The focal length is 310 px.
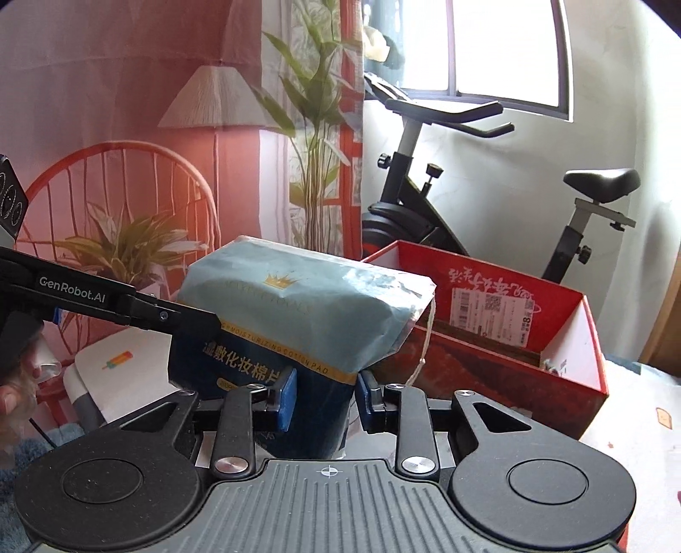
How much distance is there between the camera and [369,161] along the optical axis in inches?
49.44

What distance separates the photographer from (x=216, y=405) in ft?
0.287

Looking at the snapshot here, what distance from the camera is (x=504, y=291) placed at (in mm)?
404

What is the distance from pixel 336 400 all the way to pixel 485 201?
45.77 inches

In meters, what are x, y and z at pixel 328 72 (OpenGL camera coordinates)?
(0.008, 0.561, -0.651)

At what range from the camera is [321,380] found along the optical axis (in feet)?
0.467

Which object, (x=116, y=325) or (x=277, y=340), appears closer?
(x=277, y=340)

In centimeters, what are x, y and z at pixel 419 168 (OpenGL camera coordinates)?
(37.2, 51.3, -115.3)

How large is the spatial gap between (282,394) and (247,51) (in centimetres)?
64.2

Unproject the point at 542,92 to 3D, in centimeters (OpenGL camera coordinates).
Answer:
(86.8, 81.9, -84.4)

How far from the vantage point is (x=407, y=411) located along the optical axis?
81 millimetres

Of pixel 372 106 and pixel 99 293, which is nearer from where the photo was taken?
pixel 99 293

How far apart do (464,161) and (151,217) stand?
3.521 ft

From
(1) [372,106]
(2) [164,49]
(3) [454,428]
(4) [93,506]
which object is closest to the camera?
(4) [93,506]

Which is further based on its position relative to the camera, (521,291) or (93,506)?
(521,291)

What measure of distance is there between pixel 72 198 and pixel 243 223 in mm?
357

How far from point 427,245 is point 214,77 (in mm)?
754

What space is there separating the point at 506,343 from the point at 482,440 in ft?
1.416

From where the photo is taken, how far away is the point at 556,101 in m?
0.820

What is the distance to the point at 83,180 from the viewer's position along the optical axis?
338 mm

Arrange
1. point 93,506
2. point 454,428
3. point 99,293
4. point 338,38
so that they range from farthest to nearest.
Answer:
point 338,38 > point 99,293 > point 454,428 > point 93,506

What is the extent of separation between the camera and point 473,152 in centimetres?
100.6

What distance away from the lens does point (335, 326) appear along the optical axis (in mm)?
146
